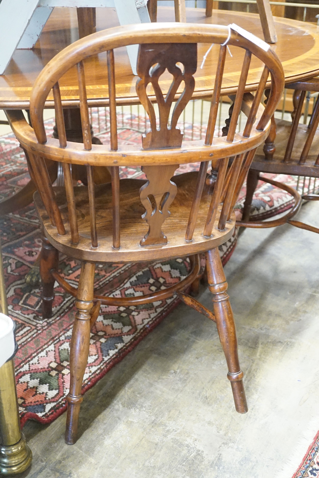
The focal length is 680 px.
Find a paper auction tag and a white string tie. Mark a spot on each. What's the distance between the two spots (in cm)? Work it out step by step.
Paper auction tag: at (250, 37), depth ≈ 131.5 cm
White string tie: at (221, 45), depth ≈ 130.5 cm
Offset in the image plane ≈ 6.2 cm
Depth offset = 131.5 - 130.5 = 1.0 cm
Straight-line distance = √(offset in the image plane² + depth offset²) = √(6.2² + 1.0²) = 6.3 cm
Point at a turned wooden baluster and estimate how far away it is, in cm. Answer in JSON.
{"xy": [114, 148], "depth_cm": 137.3}
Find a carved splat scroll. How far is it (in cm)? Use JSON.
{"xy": [151, 74], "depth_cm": 128.6}
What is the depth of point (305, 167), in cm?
205.3
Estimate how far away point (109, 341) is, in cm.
201.4
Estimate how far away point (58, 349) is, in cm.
197.5
